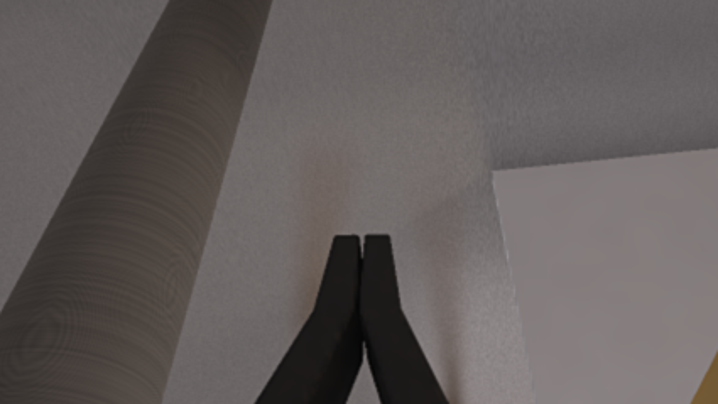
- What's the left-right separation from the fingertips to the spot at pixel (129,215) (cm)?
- 15.3 centimetres to the left
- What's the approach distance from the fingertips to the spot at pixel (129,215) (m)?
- 0.170 metres
